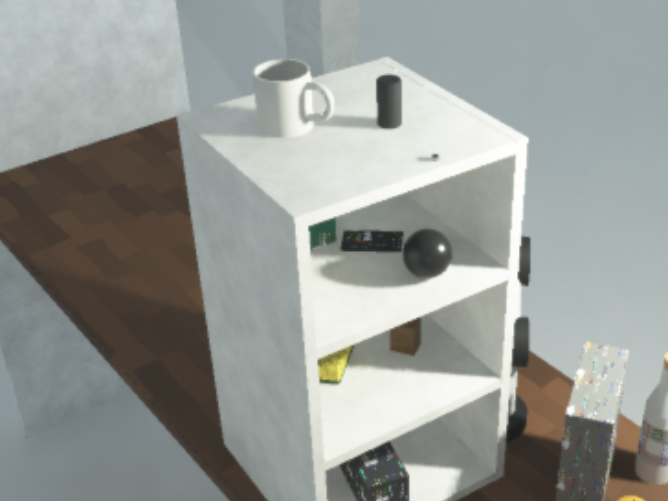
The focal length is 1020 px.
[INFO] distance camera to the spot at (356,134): 4.3 ft
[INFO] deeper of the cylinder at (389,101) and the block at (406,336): the block
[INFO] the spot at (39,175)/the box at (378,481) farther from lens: the spot at (39,175)
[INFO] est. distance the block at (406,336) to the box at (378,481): 0.7 ft
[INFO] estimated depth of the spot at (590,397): 4.7 ft
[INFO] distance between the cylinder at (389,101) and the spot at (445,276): 0.8 ft
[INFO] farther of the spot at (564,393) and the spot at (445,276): the spot at (564,393)
